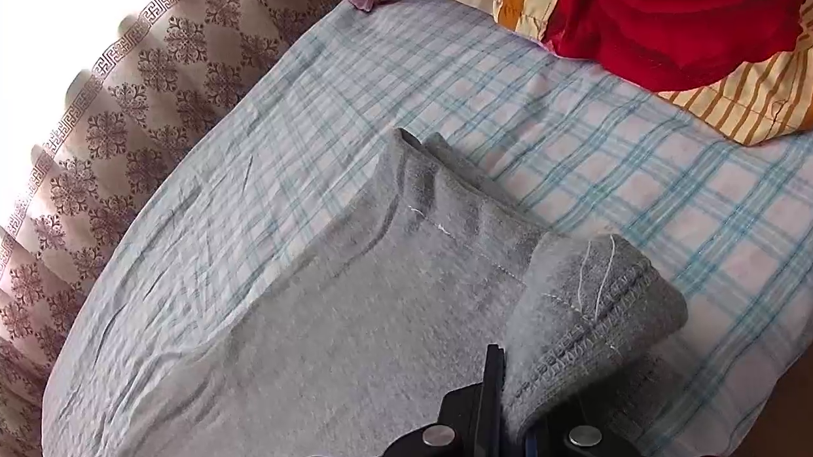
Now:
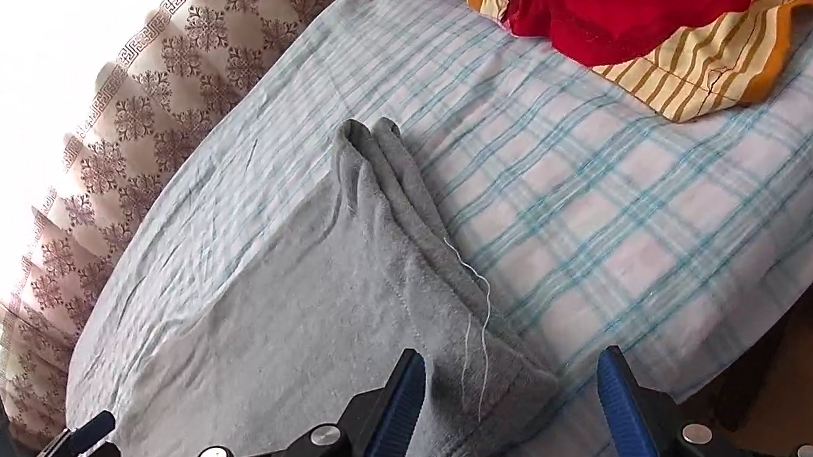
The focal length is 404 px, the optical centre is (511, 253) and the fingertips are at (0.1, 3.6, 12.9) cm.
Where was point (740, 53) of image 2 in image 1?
[791, 87]
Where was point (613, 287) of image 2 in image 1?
[733, 288]
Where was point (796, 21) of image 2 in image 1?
out of view
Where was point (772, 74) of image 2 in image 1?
out of view
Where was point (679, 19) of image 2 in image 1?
[742, 55]
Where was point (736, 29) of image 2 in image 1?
[788, 66]
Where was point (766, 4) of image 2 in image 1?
[805, 44]
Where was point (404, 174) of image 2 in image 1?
[480, 183]
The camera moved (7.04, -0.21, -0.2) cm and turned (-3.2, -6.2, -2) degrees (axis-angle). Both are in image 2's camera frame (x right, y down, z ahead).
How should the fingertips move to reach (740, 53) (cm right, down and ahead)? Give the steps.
In image 1: (791, 87)
Lens distortion: too large to triangulate
Estimated depth ~ 14.6 cm
Right of the camera ~ 10.5 cm
Down from the camera ~ -9.2 cm
Offset = (right, down, depth) - fingertips = (10.5, -9.2, 14.6) - (0.1, 3.6, 12.9) = (10.4, -12.8, 1.7) cm
Between the fingers? no
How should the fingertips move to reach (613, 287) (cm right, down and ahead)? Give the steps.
In image 1: (733, 288)
Lens distortion: too large to triangulate
Estimated depth ~ 14.0 cm
Right of the camera = (x - centre x) * depth / focal length = (613 - 511) * 14.0 / 404 = 3.5 cm
Down from the camera = (y - centre y) * depth / focal length = (287 - 253) * 14.0 / 404 = 1.2 cm
Offset = (right, down, depth) - fingertips = (3.5, 1.2, 14.0) - (0.1, 3.6, 12.9) = (3.4, -2.4, 1.1) cm
Between the fingers? no
